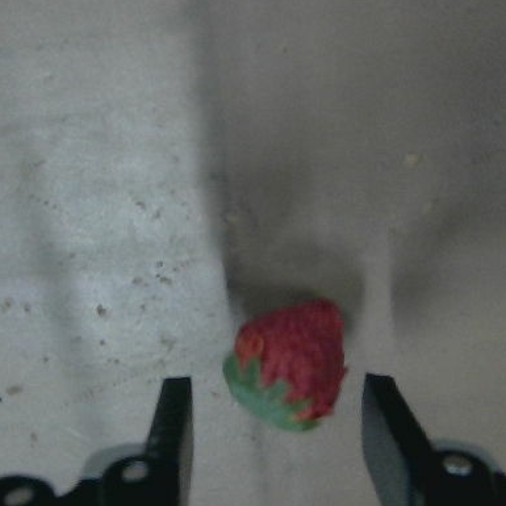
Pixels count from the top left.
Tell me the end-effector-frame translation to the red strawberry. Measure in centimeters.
0.2 right / 1.3 up / 0.1 back
